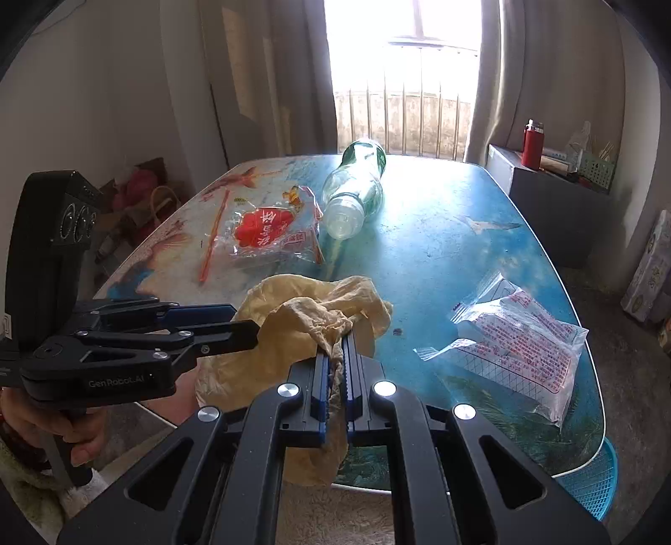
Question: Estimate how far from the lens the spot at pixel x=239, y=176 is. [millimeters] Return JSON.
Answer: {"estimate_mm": 510}

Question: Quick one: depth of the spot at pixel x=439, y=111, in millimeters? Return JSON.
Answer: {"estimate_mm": 1171}

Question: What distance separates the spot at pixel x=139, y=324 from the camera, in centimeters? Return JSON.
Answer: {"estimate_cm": 14}

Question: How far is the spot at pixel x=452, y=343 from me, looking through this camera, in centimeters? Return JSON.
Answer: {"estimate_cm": 16}

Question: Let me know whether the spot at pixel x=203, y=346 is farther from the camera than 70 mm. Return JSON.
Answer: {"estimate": true}

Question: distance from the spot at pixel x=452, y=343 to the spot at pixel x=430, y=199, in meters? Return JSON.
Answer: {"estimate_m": 0.25}

